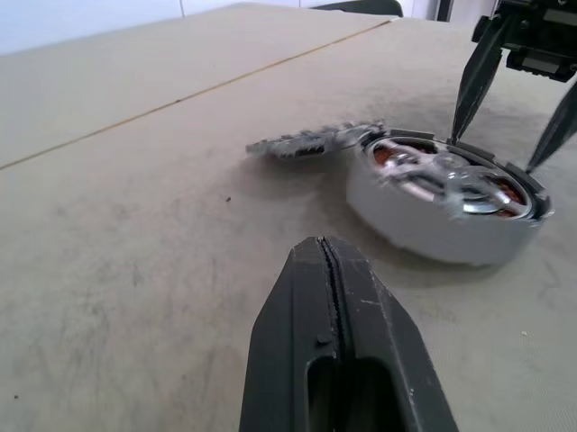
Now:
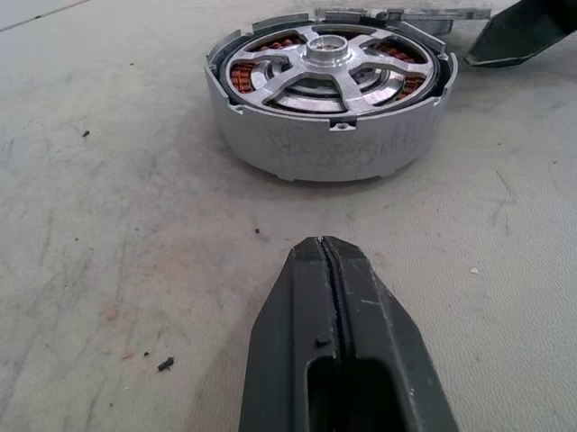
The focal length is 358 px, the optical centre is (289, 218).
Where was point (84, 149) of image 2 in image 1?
[230, 212]
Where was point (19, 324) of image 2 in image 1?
[207, 330]
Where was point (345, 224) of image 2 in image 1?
[426, 288]
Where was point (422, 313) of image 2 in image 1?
[484, 357]
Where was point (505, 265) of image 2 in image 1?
[548, 332]
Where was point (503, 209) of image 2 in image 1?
[548, 290]
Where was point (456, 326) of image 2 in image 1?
[509, 369]
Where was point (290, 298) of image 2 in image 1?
on the gripper
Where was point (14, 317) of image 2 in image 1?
[204, 325]
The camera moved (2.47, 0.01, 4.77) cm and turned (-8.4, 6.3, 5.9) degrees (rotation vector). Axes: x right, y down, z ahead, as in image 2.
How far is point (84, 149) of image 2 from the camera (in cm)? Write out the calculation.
Same point in image 1: (230, 212)
Lens distortion: small
Corrected for the turn = (230, 212) rotated by (8.4, -6.3, -5.9) degrees = (185, 167)
Parallax in x = 185 - 84 = 101 px
Pixels from centre = 185 - 289 = -104 px
Depth = (focal length · move right - pixels from centre · move ahead) / parallax = (358 · 2.47 - (-104) · 4.77) / 101 = (884.26 - (-496.08)) / 101 = 1380.34 / 101 = 13.7 cm
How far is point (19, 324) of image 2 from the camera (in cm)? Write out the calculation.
Same point in image 1: (207, 330)
Lens distortion: small
Corrected for the turn = (207, 330) rotated by (8.4, -6.3, -5.9) degrees = (178, 287)
Parallax in x = 178 - 19 = 159 px
Pixels from centre = 178 - 289 = -111 px
Depth = (focal length · move right - pixels from centre · move ahead) / parallax = (358 · 2.47 - (-111) · 4.77) / 159 = (884.26 - (-529.47)) / 159 = 1413.73 / 159 = 8.9 cm
